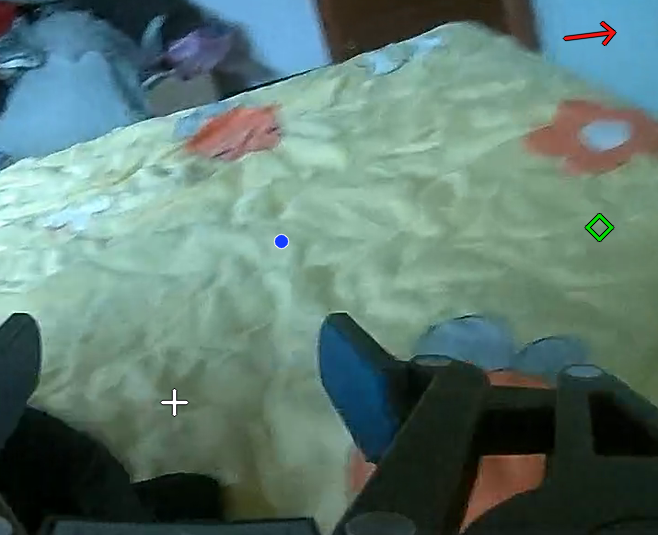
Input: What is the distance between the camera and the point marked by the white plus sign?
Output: 31.9 centimetres
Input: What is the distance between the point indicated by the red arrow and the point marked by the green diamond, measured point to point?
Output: 89.4 centimetres
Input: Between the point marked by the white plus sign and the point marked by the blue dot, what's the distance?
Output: 14.0 centimetres
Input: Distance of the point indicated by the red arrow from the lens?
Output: 107.1 centimetres
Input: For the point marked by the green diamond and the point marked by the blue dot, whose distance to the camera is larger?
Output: the point marked by the blue dot
